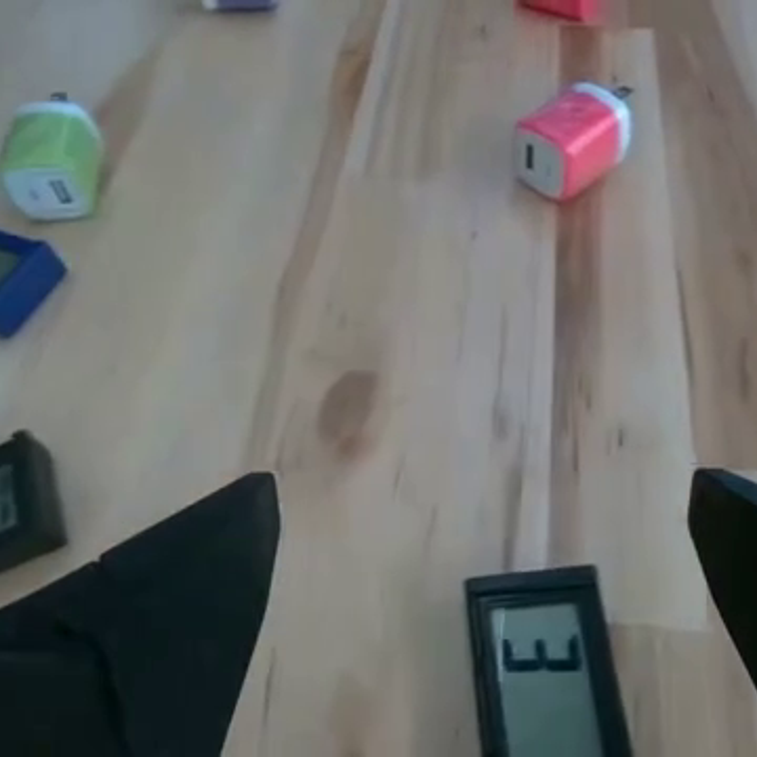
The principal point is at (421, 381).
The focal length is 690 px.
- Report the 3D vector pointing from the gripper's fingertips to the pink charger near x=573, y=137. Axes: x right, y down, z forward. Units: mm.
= (39, -105, 139)
